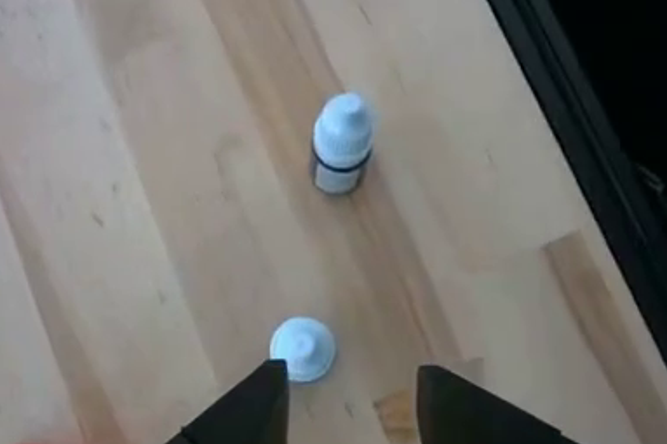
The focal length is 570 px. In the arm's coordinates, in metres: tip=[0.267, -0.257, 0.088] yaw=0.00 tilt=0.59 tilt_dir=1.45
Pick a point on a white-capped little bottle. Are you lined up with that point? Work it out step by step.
White-capped little bottle: pixel (302, 347)
Where the gripper would land: (315, 401)
Gap right in the image ≈ -0.008 m
Gap up in the image ≈ 0.011 m
Image right, in the arm's axes = (cos(yaw), sin(yaw)) = (cos(0.00), sin(0.00)) = (1.000, 0.000)
Image up, in the arm's axes = (-sin(yaw), cos(yaw)) = (0.000, 1.000)
Move = gap right × image right + gap up × image up = -0.008 × (1.000, 0.000) + 0.011 × (0.000, 1.000) = (-0.008, 0.011) m
Target = tip + move = (0.267, -0.257) + (-0.008, 0.011) = (0.259, -0.246) m
Length of the move = √((-0.008)² + 0.011²) = 0.014 m
Lined up (within 0.02 m)? 0.014 < 0.02, so yes
